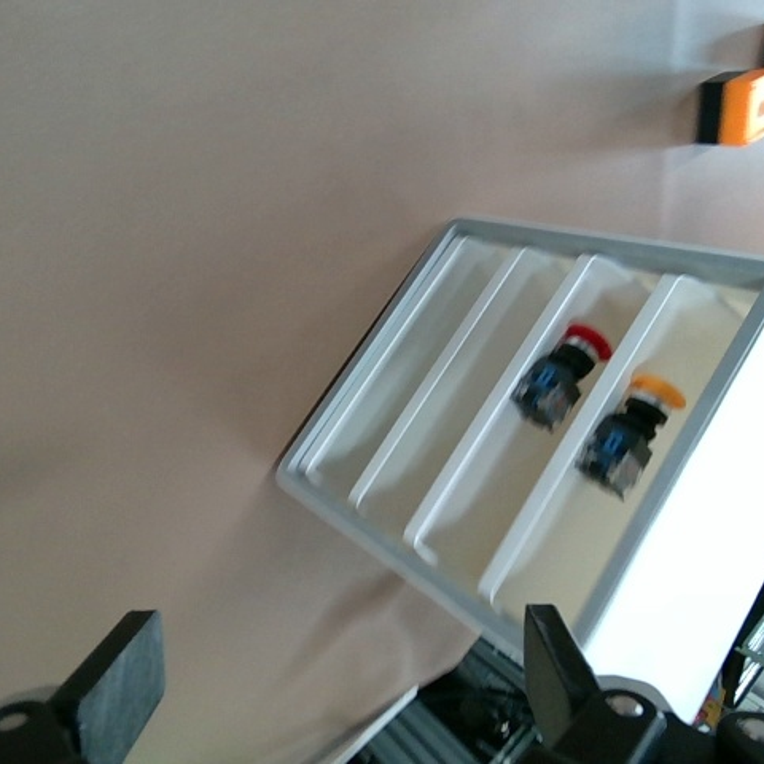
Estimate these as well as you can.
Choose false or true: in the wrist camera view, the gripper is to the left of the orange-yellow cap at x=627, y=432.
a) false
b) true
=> b
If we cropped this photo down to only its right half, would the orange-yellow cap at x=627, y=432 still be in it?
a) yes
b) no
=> a
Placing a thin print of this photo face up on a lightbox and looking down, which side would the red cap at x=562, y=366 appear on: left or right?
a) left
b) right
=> b
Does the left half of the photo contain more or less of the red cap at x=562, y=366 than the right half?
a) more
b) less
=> b
